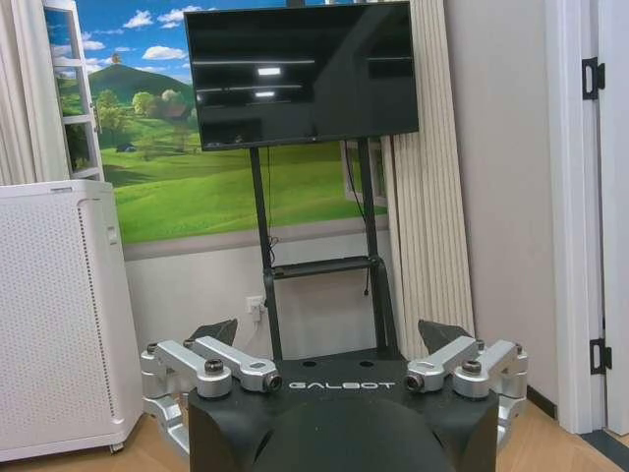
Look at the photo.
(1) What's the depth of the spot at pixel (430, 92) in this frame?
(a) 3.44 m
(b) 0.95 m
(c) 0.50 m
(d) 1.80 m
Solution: (d)
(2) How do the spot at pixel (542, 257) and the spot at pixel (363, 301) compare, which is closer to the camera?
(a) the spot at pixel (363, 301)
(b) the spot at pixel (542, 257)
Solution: (b)
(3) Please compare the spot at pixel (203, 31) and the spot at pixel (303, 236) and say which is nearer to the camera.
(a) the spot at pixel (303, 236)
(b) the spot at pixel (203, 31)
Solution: (b)
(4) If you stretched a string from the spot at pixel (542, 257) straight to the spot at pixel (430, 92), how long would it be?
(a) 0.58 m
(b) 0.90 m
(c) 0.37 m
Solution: (b)
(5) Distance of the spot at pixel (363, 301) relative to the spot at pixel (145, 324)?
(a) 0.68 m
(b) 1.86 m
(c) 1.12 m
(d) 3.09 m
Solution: (c)
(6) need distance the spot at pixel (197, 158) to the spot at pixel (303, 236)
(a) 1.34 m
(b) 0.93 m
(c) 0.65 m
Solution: (c)
